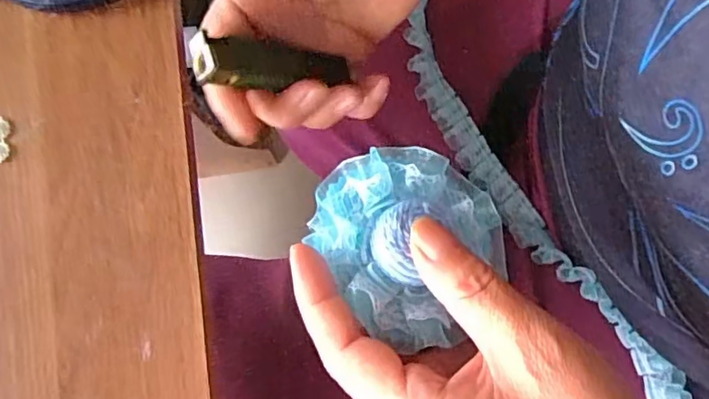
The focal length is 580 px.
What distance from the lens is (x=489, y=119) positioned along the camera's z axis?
45.1 centimetres

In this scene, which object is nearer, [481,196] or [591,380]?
[591,380]

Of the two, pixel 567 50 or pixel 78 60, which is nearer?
pixel 78 60

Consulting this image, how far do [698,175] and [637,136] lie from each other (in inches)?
1.15

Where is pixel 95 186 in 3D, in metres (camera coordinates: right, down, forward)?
(-0.114, -0.006, 0.257)

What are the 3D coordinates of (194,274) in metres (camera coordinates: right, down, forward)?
(-0.069, 0.032, 0.250)

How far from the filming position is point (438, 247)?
20.1cm

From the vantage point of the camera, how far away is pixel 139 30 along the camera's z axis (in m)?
0.269

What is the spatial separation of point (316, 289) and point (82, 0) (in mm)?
174

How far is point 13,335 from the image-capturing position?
0.245 metres

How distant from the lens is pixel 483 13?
439 mm

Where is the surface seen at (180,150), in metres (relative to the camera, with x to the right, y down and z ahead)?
(-0.079, -0.022, 0.263)

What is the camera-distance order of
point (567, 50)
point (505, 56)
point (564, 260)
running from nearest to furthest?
point (567, 50) < point (564, 260) < point (505, 56)

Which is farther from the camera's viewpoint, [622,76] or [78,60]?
[78,60]

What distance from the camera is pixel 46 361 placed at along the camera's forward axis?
0.244 meters

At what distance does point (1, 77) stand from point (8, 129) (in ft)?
0.085

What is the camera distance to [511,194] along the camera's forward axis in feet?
1.432

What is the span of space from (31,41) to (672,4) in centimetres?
27.3

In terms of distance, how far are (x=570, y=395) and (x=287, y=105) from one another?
0.521ft

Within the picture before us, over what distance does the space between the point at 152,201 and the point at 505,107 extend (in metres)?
0.291

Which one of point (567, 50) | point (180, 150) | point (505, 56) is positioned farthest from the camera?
point (505, 56)

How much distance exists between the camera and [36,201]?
0.836 feet

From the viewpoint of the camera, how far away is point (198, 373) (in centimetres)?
24.4
